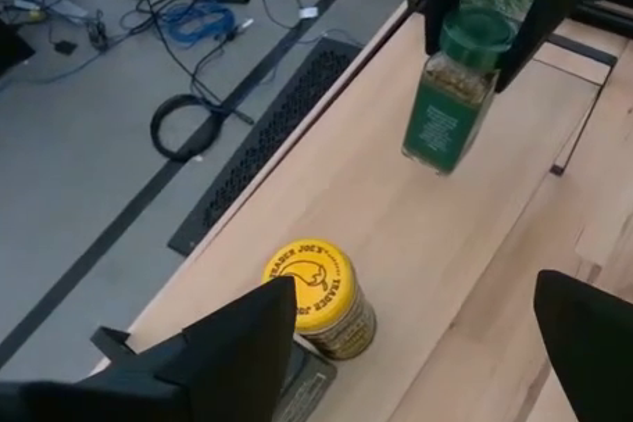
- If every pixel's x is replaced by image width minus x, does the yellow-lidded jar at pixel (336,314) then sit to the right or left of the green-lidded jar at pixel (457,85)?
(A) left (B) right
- B
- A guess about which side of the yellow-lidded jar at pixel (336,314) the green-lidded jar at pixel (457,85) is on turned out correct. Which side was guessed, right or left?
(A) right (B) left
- A
